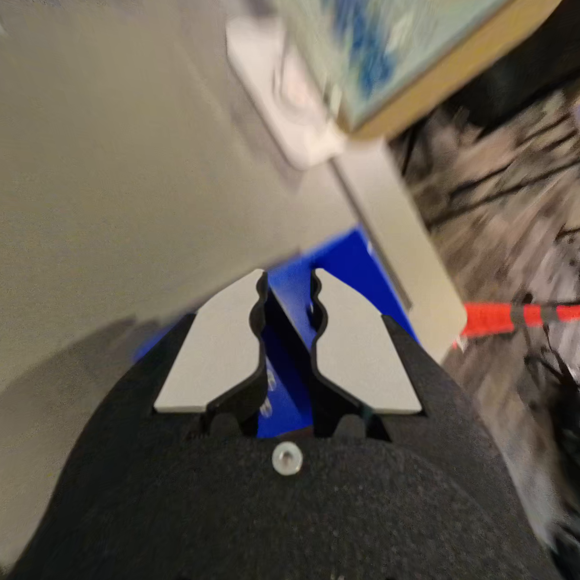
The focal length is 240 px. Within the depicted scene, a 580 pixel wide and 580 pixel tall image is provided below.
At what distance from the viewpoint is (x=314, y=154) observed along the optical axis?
0.437 m

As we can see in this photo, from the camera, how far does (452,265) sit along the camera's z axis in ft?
6.239

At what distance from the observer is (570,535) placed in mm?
1257

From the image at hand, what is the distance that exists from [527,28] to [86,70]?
18.42 inches

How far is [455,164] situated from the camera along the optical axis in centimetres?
217.4

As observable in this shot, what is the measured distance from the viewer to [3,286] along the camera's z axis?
23.3 cm

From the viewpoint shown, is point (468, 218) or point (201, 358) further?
point (468, 218)

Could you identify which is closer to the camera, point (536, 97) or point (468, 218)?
point (536, 97)

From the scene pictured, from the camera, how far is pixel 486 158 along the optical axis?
2525mm

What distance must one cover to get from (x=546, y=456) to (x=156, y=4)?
11.206 ft

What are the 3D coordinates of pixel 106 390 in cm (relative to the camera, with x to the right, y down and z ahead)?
(-19.3, 10.5, 25.5)

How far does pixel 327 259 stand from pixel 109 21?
41.9 cm

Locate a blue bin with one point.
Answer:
[332, 269]

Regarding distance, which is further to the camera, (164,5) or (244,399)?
(164,5)

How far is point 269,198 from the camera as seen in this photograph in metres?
0.386

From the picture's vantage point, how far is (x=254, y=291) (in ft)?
0.348

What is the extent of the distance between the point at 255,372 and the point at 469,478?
0.053m

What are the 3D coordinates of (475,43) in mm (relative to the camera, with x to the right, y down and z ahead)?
(183, -243, 240)
